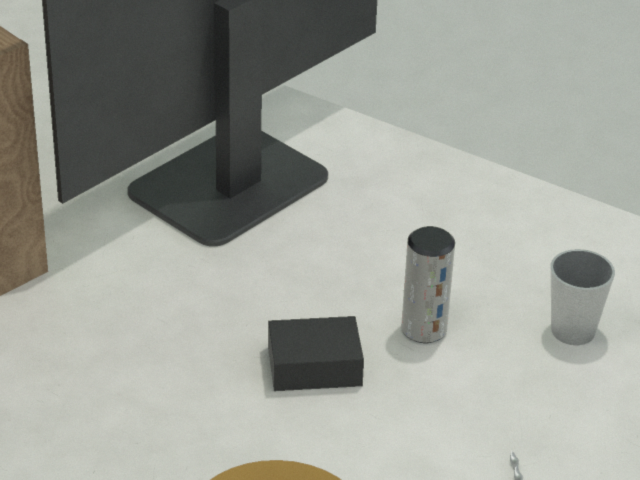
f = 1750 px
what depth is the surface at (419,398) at 1.92 m.
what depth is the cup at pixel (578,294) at 1.94 m.
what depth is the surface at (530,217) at 2.19 m.
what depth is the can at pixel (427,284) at 1.94 m.
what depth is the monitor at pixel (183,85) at 2.06 m.
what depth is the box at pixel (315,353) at 1.91 m.
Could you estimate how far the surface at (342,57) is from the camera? 4.25 m.
